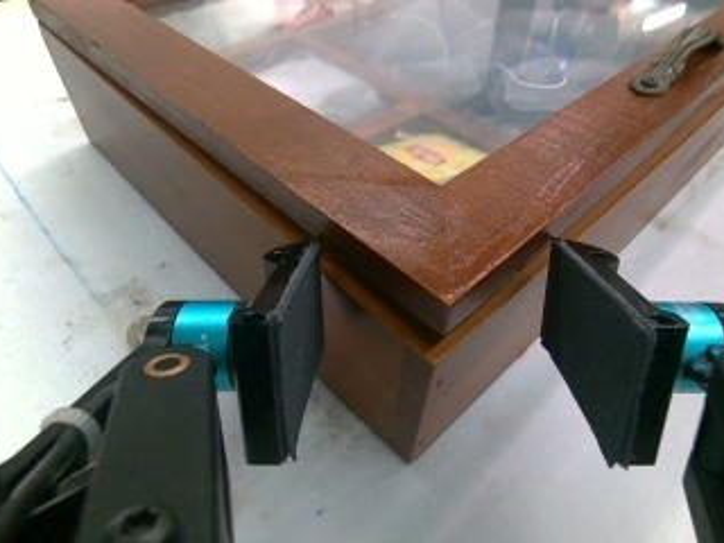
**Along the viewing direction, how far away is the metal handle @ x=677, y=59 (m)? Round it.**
0.14

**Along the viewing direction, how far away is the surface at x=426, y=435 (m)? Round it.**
0.12

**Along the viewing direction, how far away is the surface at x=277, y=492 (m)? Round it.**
0.12

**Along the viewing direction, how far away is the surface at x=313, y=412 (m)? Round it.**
0.14

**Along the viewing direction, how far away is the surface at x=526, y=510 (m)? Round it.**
0.12

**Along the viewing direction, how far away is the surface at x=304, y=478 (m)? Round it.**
0.13

